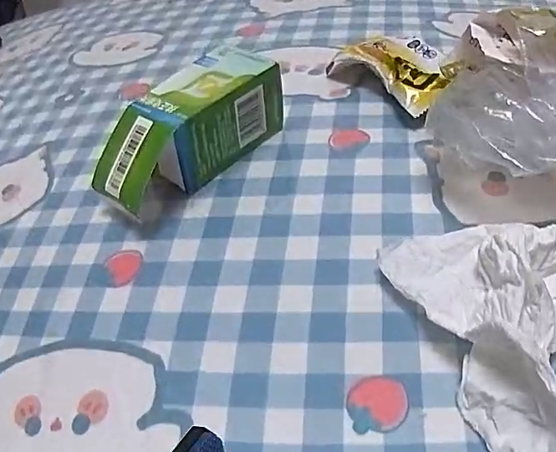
the point at (196, 89) or the point at (254, 39) nearer to camera

the point at (196, 89)

What is the direct line distance between the point at (200, 131) and the point at (33, 165)?

The distance is about 0.16 m.

Checking: how far is the point at (106, 59) from my camera right now?

Looks like 0.45 m.

So how far away from us is the point at (403, 294) in this picture?

0.20 m, roughly.

How much farther than the point at (33, 165) is the point at (28, 41) from the camera?

The gap is 0.21 m.

i need the depth for the point at (200, 131)

0.26 m or so.

